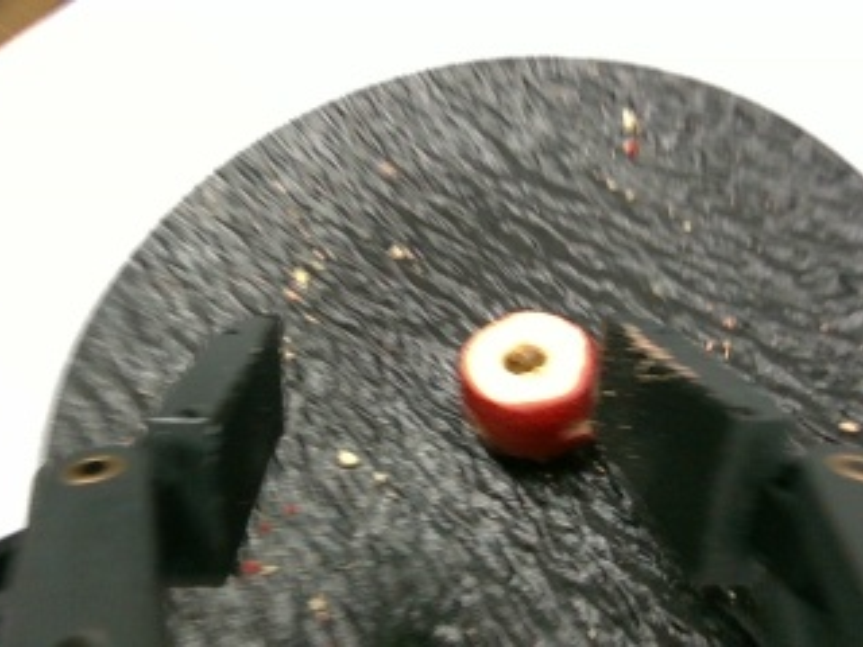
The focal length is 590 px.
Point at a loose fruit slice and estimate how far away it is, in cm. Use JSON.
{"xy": [527, 381], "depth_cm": 11.8}
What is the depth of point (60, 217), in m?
0.259
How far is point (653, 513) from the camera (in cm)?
8.3
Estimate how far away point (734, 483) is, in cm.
6.8
